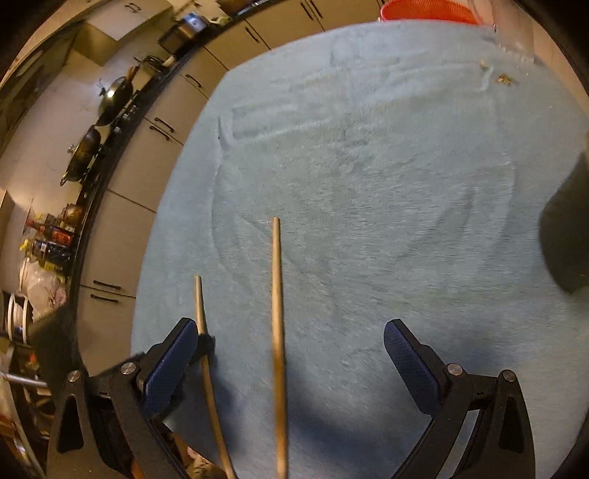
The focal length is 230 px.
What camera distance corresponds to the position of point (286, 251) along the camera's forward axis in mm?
183

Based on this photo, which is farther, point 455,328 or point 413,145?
point 413,145

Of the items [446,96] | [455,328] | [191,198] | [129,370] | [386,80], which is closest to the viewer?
[129,370]

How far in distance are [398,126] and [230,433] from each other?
1.054 ft

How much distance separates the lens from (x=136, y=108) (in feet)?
2.626

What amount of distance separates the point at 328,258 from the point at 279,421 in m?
0.135

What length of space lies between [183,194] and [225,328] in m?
0.206

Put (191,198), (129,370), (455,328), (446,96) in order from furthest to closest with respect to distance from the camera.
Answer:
(191,198), (446,96), (455,328), (129,370)

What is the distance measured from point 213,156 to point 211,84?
125.9 centimetres

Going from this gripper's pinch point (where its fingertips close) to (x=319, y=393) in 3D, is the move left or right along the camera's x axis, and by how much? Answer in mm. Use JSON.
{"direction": "right", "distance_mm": 20}

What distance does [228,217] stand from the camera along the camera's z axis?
0.229 meters

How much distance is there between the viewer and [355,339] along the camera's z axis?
13.9 cm

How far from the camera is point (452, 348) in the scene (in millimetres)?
105

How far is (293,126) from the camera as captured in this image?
0.738 ft

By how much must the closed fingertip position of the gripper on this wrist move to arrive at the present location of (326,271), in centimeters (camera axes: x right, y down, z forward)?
(2.6, -2.5, 3.3)

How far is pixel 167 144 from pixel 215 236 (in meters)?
0.974

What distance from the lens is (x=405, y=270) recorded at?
0.444 feet

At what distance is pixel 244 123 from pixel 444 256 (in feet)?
0.958

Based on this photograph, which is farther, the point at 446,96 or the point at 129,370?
the point at 446,96

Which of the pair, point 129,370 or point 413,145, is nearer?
point 129,370

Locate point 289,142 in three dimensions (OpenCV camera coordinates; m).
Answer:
(0.000, -0.120, 0.219)

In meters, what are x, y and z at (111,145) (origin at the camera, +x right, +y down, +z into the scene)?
(-0.861, -0.530, 0.743)

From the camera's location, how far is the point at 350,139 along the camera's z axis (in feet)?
0.602

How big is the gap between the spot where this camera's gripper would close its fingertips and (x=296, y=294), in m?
0.040

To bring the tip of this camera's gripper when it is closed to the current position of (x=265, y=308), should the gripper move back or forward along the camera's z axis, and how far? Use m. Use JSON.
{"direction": "forward", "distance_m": 0.048}

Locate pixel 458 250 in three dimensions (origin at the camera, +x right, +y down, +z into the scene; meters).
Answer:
(0.113, -0.003, 0.119)

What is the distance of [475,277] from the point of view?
0.358 feet
